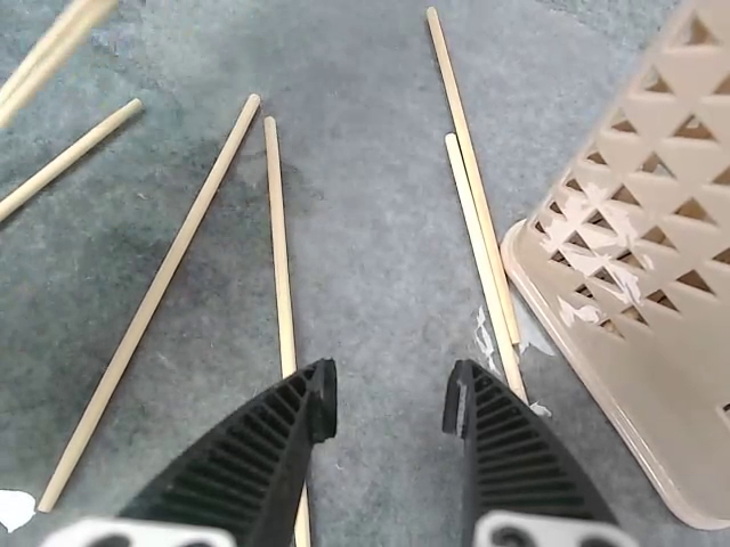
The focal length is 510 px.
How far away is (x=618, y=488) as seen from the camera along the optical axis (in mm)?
204

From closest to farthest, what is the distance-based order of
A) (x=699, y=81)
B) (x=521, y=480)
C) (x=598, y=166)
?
1. (x=521, y=480)
2. (x=699, y=81)
3. (x=598, y=166)

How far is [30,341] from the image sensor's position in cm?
19.9

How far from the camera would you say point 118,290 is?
0.210 m

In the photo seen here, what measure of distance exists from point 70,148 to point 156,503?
20.2 centimetres

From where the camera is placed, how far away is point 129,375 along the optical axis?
0.651ft

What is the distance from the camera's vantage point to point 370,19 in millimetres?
277

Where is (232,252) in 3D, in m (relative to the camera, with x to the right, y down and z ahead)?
(-0.062, -0.009, 0.221)

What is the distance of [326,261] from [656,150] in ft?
0.433

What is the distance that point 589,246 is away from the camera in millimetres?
183

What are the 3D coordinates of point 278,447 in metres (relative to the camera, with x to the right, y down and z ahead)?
(-0.018, 0.032, 0.096)

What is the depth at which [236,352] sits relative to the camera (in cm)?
20.6

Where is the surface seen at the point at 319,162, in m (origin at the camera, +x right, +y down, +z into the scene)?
(-0.026, -0.053, 0.242)

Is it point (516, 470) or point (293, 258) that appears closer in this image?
point (516, 470)

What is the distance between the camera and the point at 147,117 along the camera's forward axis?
0.240m

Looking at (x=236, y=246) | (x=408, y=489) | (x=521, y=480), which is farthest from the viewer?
(x=236, y=246)

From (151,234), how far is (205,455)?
15.2cm

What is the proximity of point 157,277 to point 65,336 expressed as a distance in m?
0.040

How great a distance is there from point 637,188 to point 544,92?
140mm

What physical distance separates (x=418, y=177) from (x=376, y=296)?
6.4 centimetres

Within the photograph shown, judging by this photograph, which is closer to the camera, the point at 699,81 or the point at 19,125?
the point at 699,81

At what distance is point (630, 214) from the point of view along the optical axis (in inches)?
6.21
